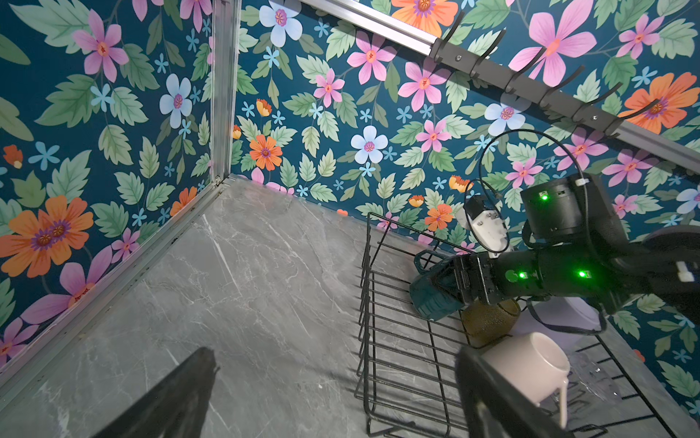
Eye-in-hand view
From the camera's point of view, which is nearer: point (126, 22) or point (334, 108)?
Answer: point (126, 22)
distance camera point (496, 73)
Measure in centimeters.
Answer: 46.1 cm
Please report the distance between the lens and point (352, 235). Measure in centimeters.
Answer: 61.2 cm
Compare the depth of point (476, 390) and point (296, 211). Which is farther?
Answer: point (296, 211)
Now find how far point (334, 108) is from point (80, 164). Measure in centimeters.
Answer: 44.6 cm
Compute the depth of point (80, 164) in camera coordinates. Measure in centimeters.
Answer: 31.6 cm
